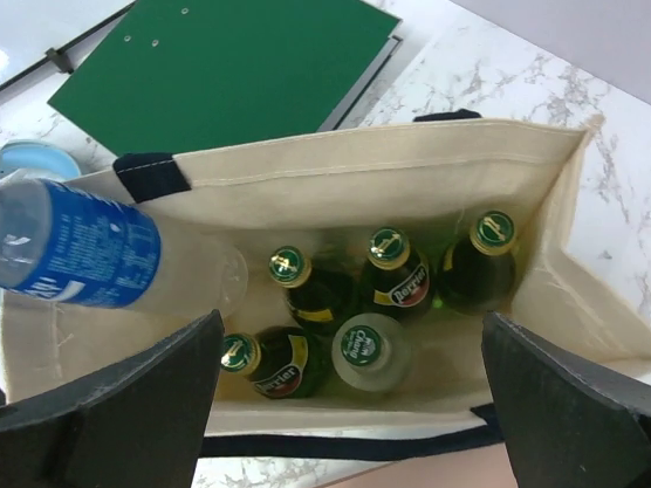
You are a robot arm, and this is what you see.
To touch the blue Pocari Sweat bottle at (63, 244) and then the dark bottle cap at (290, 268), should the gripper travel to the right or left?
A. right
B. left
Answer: A
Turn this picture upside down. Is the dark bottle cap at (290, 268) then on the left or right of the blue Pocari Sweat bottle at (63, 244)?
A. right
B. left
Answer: B
